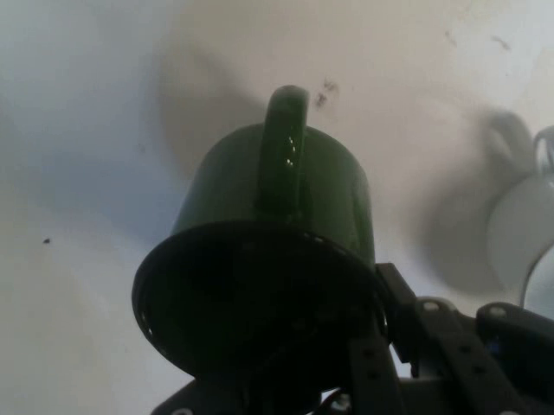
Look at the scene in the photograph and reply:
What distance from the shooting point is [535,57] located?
26.1cm

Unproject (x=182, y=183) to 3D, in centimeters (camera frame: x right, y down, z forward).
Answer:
(-5.5, -1.3, 30.1)

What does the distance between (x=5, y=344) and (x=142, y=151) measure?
169 mm

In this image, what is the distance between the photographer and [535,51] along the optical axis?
26.0cm

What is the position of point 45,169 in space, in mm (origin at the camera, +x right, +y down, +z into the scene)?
(-134, -22, 305)

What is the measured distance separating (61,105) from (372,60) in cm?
17.1

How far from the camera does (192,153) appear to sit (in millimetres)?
294

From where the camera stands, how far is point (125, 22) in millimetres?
273

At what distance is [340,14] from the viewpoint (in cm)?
26.3

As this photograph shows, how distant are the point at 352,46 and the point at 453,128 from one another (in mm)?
68

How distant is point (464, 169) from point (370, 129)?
5.5cm

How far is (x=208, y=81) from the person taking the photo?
280 mm

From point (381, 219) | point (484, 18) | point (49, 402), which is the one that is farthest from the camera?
point (49, 402)

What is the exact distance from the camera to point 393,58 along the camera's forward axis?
267mm

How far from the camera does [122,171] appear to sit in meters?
0.302

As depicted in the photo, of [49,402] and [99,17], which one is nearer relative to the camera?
[99,17]

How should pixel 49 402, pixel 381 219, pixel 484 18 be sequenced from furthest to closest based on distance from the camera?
1. pixel 49 402
2. pixel 381 219
3. pixel 484 18

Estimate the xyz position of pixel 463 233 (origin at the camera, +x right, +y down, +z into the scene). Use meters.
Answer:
(0.104, 0.015, 0.295)

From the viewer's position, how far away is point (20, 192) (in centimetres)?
31.2

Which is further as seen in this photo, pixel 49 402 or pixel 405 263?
pixel 49 402

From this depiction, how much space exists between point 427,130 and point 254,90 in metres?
0.093

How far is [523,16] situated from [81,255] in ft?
0.907
